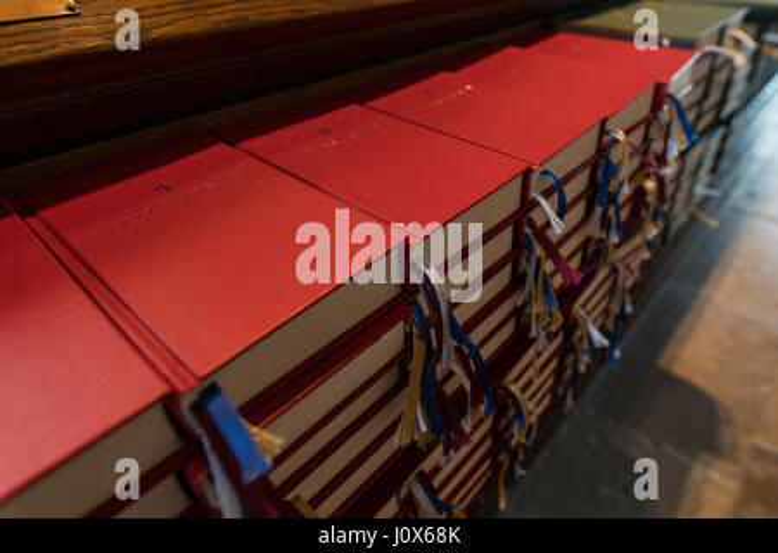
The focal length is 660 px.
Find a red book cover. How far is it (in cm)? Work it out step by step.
Pixel: (192, 242)
Edge pixels: (19, 194), (337, 284)
Size in pixels = sqrt((337 - 19)**2 + (284 - 194)**2) = 330 px
Real size ~ 16.6 cm
Depth = focal length * real size / size in pixels = 660 * 16.6 / 330 = 33.2 cm
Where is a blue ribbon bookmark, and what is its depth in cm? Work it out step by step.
Pixel: (234, 432)
Edge pixels: (208, 386), (260, 476)
Size in pixels = sqrt((260 - 208)**2 + (476 - 386)**2) = 104 px
Real size ~ 4.2 cm
Depth = focal length * real size / size in pixels = 660 * 4.2 / 104 = 26.7 cm
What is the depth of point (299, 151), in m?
0.411
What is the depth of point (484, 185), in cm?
37.3
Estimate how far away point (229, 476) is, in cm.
27.3
